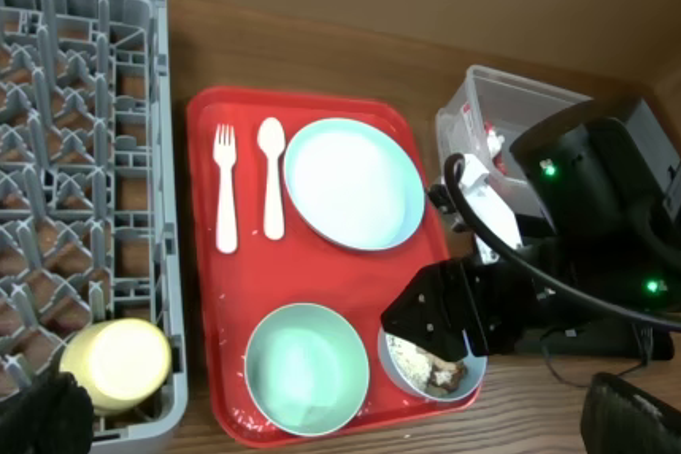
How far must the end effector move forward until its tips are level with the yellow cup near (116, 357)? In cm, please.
20.7 cm

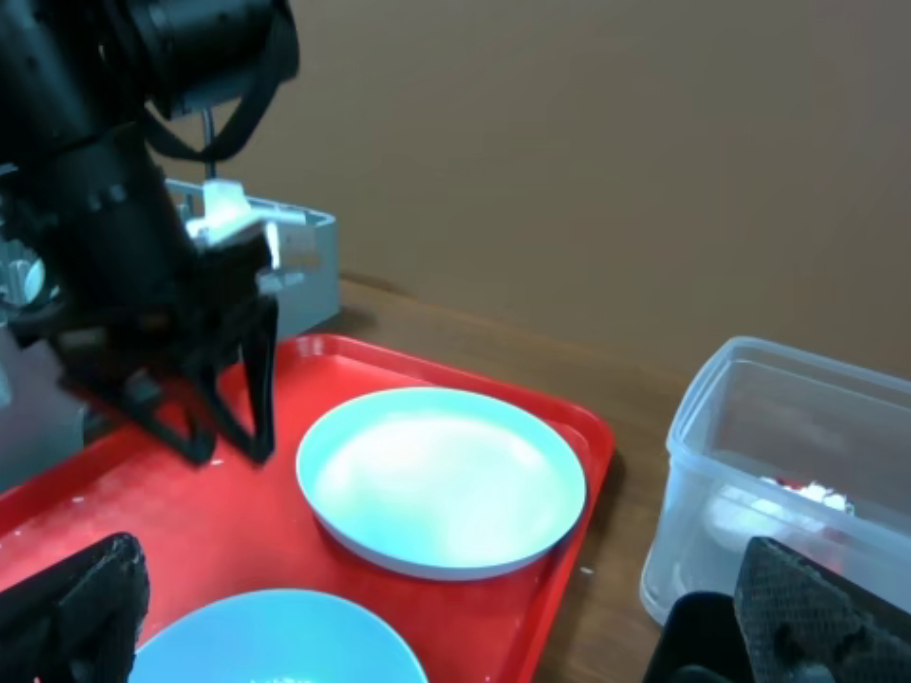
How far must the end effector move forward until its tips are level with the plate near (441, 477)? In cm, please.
26.5 cm

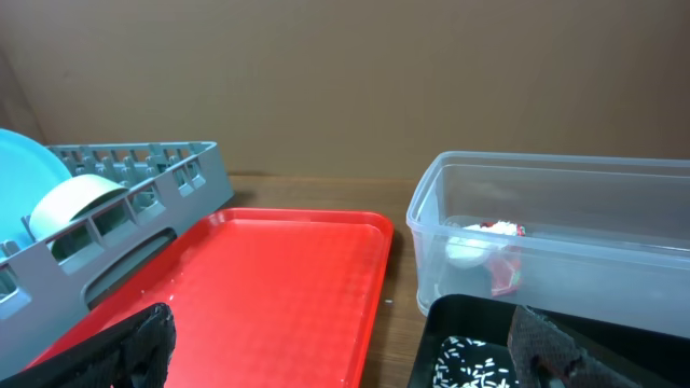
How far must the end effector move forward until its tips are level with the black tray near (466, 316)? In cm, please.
15.6 cm

